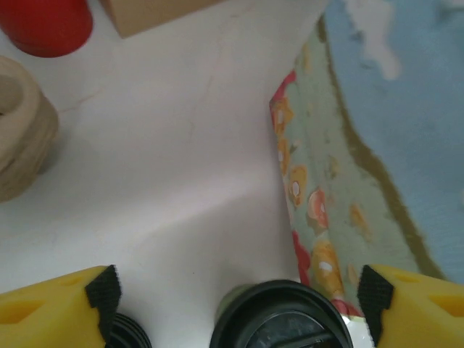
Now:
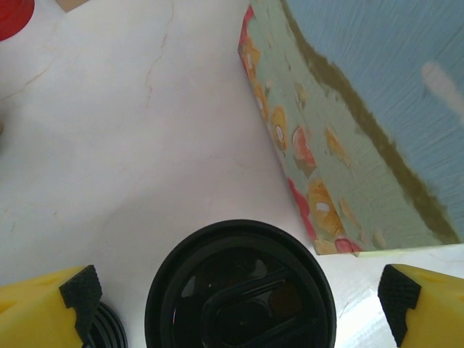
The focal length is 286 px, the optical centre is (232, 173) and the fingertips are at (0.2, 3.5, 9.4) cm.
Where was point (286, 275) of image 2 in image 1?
[326, 337]
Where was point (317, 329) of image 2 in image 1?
out of view
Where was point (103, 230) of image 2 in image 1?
[138, 252]
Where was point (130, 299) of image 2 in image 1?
[158, 318]
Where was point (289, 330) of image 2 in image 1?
out of view
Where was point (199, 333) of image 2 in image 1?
out of view
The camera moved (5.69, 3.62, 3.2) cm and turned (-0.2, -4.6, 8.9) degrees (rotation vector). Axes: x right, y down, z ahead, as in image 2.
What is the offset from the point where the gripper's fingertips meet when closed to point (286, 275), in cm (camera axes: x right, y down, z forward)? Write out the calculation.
In image 1: (326, 337)
Lens distortion: small
Corrected for the turn = (326, 337) rotated by (0.2, 4.6, -8.9) degrees = (377, 322)
Parallax in x = 377 − 286 = 91 px
Pixels from centre = 377 − 232 = 145 px
Depth = (focal length × move right − pixels from centre × move ahead) / parallax = (286 × 5.69 − 145 × 3.2) / 91 = (1627.34 − 464) / 91 = 1163.34 / 91 = 12.8 cm
Right of the camera = (x − centre x) × depth / focal length = (286 − 232) × 12.8 / 286 = 2.4 cm
Down from the camera = (y − centre y) × depth / focal length = (275 − 173) × 12.8 / 286 = 4.6 cm
From the fingertips = (right, down, depth) − fingertips = (2.4, 4.6, 12.8) − (0.2, 3.5, 9.4) = (2.2, 1.1, 3.4) cm
Between the fingers? no
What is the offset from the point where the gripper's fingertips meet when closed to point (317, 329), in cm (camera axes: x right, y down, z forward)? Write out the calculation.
In image 1: out of view, so can't triangulate
Estimated depth ≈ 12.2 cm
Right of the camera = (x − centre x) × depth / focal length = (317 − 232) × 12.2 / 286 = 3.6 cm
Down from the camera = (y − centre y) × depth / focal length = (329 − 173) × 12.2 / 286 = 6.7 cm
From the fingertips = (right, down, depth) − fingertips = (3.6, 6.7, 12.2) − (0.2, 3.5, 9.4) = (3.4, 3.2, 2.8) cm
Between the fingers? no
